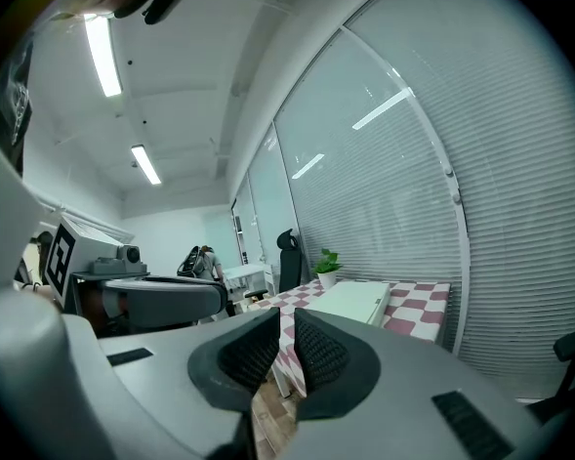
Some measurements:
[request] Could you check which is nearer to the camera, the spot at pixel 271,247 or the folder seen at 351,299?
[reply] the folder seen at 351,299
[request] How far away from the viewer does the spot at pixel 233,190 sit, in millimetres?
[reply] about 3342 millimetres
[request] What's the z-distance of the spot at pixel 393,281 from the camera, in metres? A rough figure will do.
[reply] about 0.62 metres
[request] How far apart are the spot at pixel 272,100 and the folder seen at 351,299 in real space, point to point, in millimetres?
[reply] about 1912 millimetres
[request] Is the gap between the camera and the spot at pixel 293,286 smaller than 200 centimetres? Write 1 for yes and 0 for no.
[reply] 1
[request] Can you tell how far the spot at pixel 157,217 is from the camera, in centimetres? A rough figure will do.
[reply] about 329 centimetres
